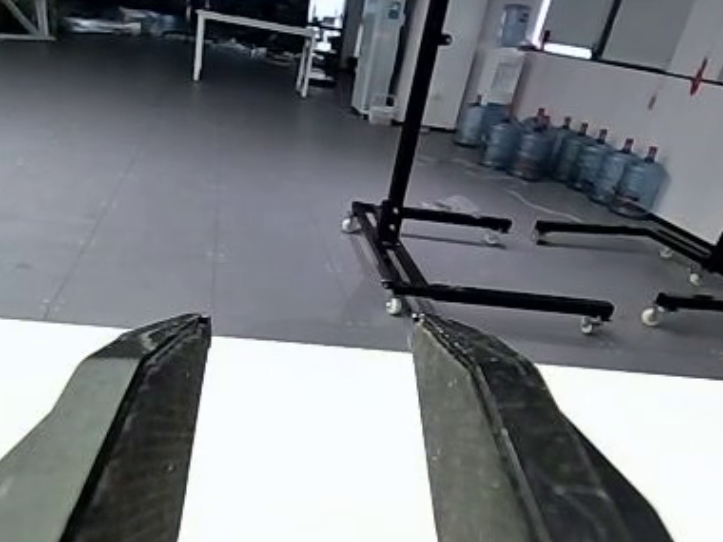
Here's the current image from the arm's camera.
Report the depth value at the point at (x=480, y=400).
0.070m.
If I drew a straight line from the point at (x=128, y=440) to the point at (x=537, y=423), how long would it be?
0.046m.
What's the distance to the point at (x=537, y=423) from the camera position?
0.066m.
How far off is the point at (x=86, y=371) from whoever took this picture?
0.070m.
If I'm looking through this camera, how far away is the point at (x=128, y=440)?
0.063m.
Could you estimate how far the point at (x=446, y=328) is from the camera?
0.089m.
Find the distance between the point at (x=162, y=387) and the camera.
0.074m.
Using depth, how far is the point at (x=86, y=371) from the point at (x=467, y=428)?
0.048m.
